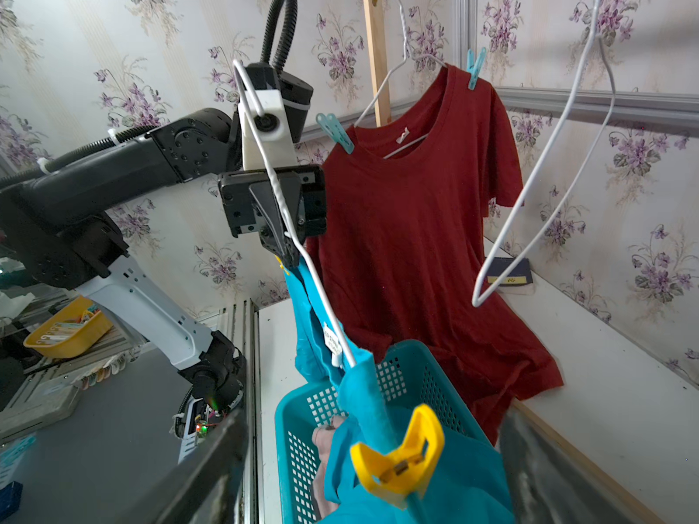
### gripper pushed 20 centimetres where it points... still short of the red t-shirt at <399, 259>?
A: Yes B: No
A

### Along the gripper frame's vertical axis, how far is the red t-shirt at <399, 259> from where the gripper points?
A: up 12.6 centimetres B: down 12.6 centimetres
B

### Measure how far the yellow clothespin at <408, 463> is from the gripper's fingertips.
1.7 centimetres.

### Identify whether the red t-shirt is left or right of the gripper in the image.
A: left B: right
B

